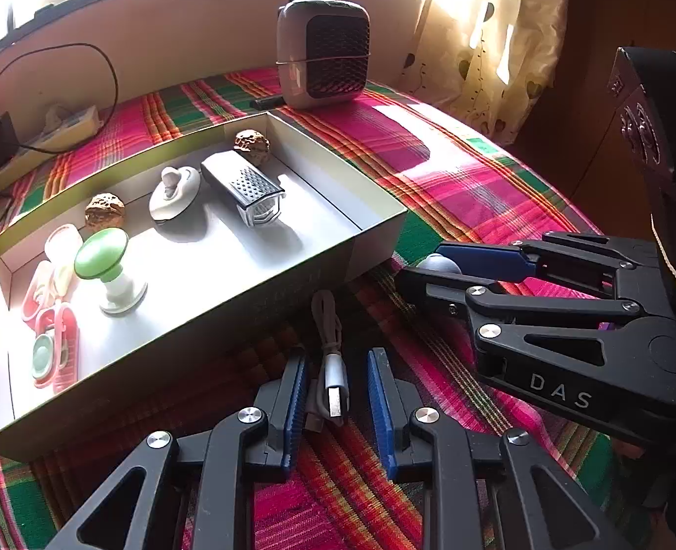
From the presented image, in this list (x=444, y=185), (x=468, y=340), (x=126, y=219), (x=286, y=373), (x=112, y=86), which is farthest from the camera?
(x=112, y=86)

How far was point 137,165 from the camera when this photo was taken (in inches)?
6.54

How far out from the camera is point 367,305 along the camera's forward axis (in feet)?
0.497

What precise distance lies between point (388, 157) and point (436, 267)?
150 millimetres

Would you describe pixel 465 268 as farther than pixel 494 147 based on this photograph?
No

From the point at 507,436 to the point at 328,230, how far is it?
14.6cm

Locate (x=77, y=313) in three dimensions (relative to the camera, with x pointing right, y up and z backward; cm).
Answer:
(-14.6, -2.0, -12.2)

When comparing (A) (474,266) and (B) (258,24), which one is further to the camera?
(B) (258,24)

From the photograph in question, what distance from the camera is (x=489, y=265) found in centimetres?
14.5

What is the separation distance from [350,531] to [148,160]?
239 mm

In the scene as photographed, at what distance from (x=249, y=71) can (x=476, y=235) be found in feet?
1.531

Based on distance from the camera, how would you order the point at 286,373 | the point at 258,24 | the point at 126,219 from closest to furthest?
1. the point at 286,373
2. the point at 126,219
3. the point at 258,24

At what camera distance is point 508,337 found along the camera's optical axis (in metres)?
0.078

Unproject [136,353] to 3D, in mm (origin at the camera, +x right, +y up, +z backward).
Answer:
(-69, -26, -84)

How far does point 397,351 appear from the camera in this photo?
13.8cm

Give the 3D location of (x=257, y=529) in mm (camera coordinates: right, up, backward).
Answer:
(-30, -95, -81)

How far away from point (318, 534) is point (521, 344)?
0.322 ft

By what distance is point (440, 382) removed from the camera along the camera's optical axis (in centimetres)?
13.0

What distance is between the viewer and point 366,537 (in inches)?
3.28

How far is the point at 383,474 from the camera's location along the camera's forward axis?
0.101m

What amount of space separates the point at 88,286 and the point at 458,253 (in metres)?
0.213

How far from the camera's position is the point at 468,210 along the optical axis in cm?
21.7

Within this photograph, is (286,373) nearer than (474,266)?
Yes
